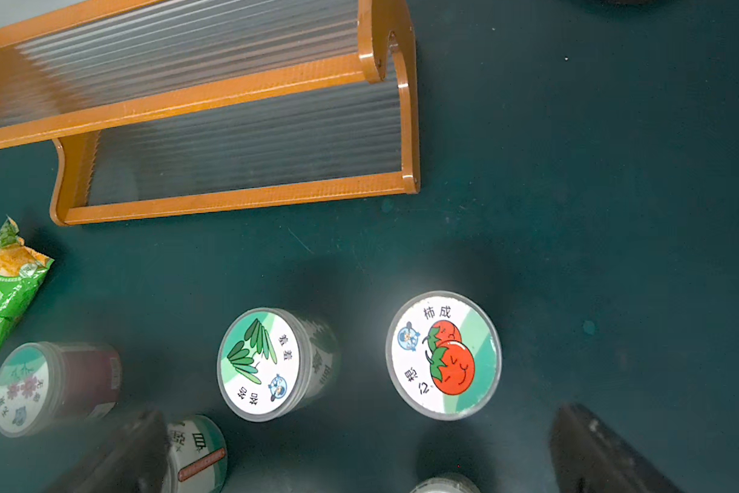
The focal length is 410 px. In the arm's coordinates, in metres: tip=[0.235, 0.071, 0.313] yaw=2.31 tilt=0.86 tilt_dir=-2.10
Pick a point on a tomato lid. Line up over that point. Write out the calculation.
Tomato lid: pixel (445, 355)
Where the gripper would land: (454, 385)
Error right in the picture ≈ -0.004 m
Error up in the picture ≈ 0.019 m
Picture right, in the arm's axes = (cos(yaw), sin(yaw)) = (cos(2.31), sin(2.31)) = (-0.674, 0.739)
Picture up, in the arm's axes = (-sin(yaw), cos(yaw)) = (-0.739, -0.674)
Move = error right · picture right + error up · picture up = -0.004 · (-0.674, 0.739) + 0.019 · (-0.739, -0.674) = (-0.011, -0.016) m
New position = tip + move = (0.235, 0.071) + (-0.011, -0.016) = (0.224, 0.055) m
Distance to move = √((-0.011)² + (-0.016)²) = 0.019 m
Lined up already (within 0.02 m)? 0.019 < 0.02, so yes
